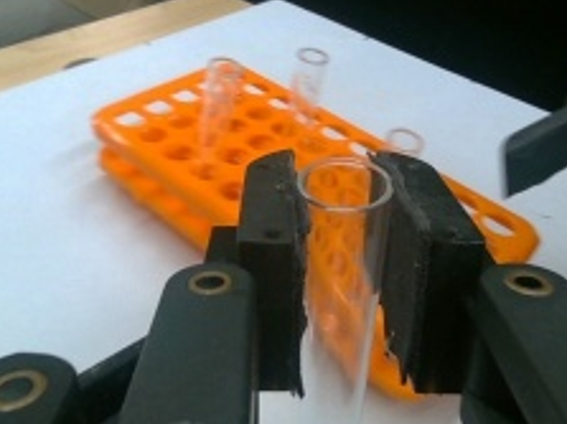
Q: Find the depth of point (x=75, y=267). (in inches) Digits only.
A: 11.8
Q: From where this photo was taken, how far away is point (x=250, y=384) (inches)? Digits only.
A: 2.3
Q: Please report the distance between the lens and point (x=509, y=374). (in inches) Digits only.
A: 2.6
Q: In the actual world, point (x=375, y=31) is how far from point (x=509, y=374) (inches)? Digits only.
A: 51.5
